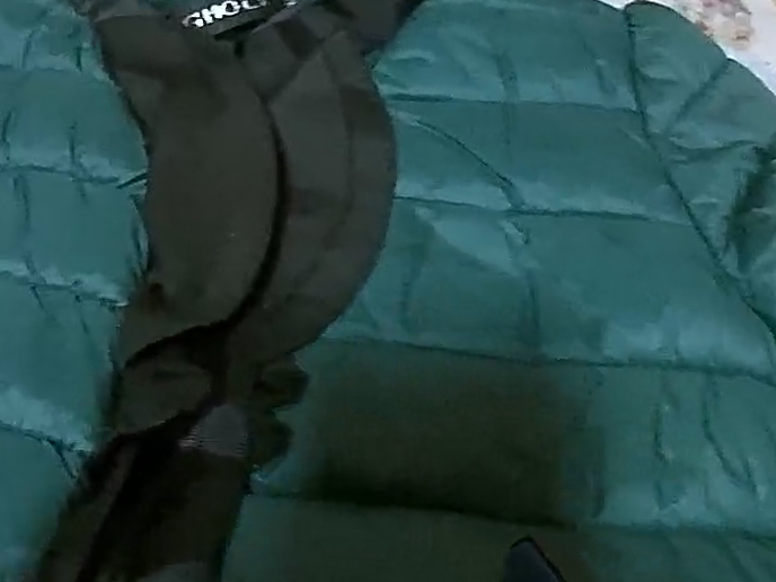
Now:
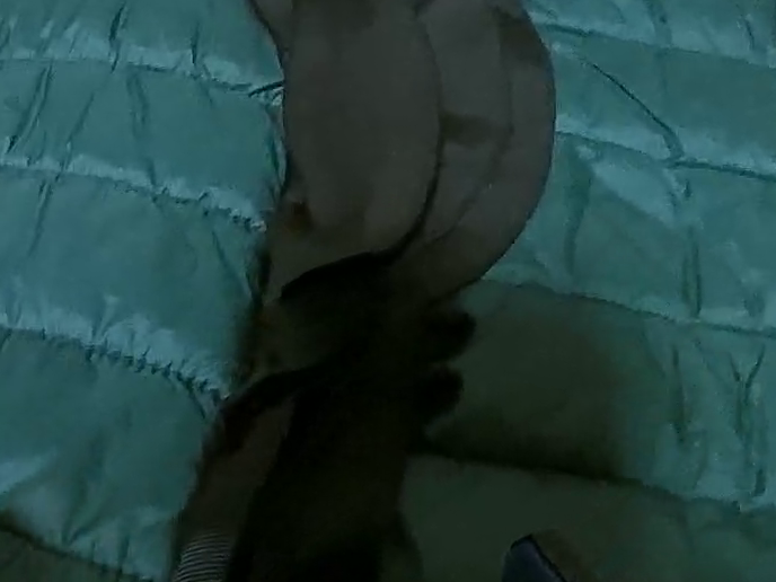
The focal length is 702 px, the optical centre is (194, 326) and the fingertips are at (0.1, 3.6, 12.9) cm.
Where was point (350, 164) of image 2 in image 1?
[196, 245]
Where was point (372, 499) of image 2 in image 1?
[209, 536]
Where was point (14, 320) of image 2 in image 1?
out of view
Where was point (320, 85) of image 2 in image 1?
[174, 175]
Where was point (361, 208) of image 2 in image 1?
[203, 284]
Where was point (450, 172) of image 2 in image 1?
[291, 243]
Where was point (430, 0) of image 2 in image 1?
[283, 85]
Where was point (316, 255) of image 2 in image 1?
[160, 329]
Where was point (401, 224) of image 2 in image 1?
[236, 296]
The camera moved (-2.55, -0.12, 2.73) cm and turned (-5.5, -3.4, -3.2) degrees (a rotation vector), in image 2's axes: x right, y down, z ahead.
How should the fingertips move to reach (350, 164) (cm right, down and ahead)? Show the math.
Same point in image 1: (196, 245)
Lens distortion: small
Corrected for the turn = (196, 245) rotated by (5.5, 3.4, 3.2) degrees = (245, 177)
Parallax in x = 245 - 350 = -105 px
Pixels from centre = 245 - 194 = 51 px
Depth = (focal length × move right - pixels from centre × move ahead) / parallax = (702 × (-2.55) - 51 × 2.73) / (-105) = (-1790.1 - 139.23) / (-105) = -1929.33 / (-105) = 18.4 cm
Right of the camera ≈ 4.2 cm
Down from the camera ≈ -4.4 cm
Offset = (right, down, depth) - fingertips = (4.2, -4.4, 18.4) - (0.1, 3.6, 12.9) = (4.1, -8.0, 5.5) cm
If I closed now, would that point be between the fingertips? no
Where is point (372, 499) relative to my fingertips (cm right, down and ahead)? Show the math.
Same point in image 1: (209, 536)
Lens distortion: small
Corrected for the turn = (209, 536) rotated by (5.5, 3.4, 3.2) degrees = (240, 467)
Parallax in x = 240 - 372 = -132 px
Pixels from centre = 240 - 194 = 46 px
Depth = (focal length × move right - pixels from centre × move ahead) / parallax = (702 × (-2.55) - 46 × 2.73) / (-132) = (-1790.1 - 125.58) / (-132) = -1915.68 / (-132) = 14.5 cm
Right of the camera ≈ 3.9 cm
Down from the camera ≈ 3.7 cm
Offset = (right, down, depth) - fingertips = (3.9, 3.7, 14.5) - (0.1, 3.6, 12.9) = (3.8, 0.1, 1.6) cm
If I closed now, would that point be between the fingertips? maybe
